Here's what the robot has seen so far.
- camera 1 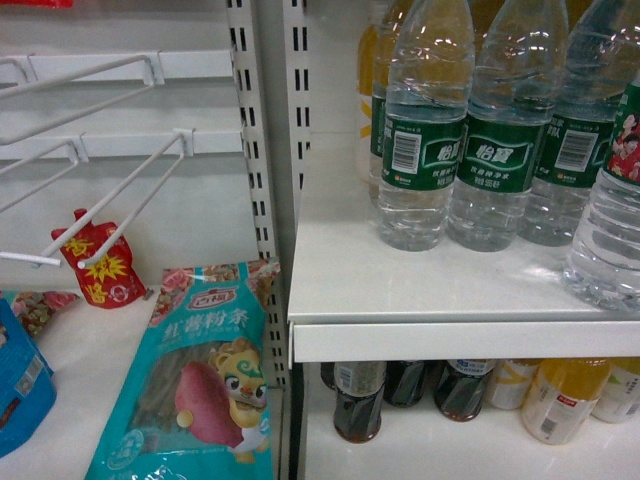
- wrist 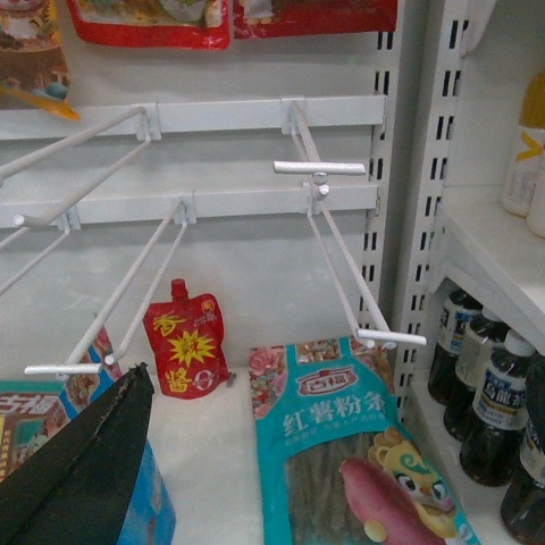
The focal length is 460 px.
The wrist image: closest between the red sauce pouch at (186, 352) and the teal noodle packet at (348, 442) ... teal noodle packet
